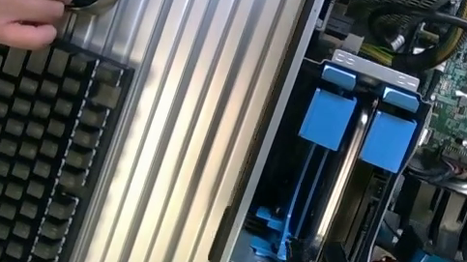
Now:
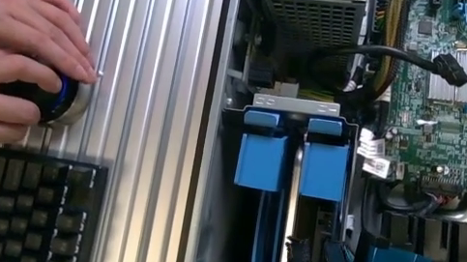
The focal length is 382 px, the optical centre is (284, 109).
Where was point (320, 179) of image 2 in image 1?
[382, 148]
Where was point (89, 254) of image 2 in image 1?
[106, 151]
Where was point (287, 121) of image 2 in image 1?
[360, 83]
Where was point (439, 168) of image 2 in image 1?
[464, 142]
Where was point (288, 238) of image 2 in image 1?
[337, 195]
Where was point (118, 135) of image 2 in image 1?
[148, 37]
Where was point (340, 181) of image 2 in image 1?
[401, 155]
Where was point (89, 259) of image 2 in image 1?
[105, 155]
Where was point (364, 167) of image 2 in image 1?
hidden
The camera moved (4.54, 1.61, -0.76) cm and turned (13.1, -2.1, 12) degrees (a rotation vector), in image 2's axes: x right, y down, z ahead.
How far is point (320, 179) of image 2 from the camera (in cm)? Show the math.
In image 1: (382, 148)
Lens distortion: small
With the camera's turn undone = (382, 148) rotated by (-13.1, 2.1, -12) degrees = (418, 216)
Parallax in x = 418 - 320 = 98 px
Pixels from centre = 418 - 284 = 134 px
Depth = (focal length · move right - pixels from centre · move ahead) / parallax = (382 · 4.54 - 134 · (-0.76)) / 98 = (1734.28 - (-101.84)) / 98 = 1836.12 / 98 = 18.7 cm
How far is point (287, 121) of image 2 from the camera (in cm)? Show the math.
In image 1: (360, 83)
Lens distortion: small
With the camera's turn undone = (360, 83) rotated by (-13.1, 2.1, -12) degrees = (377, 153)
Parallax in x = 377 - 287 = 90 px
Pixels from centre = 377 - 284 = 93 px
Depth = (focal length · move right - pixels from centre · move ahead) / parallax = (382 · 4.54 - 93 · (-0.76)) / 90 = (1734.28 - (-70.68)) / 90 = 1804.96 / 90 = 20.1 cm
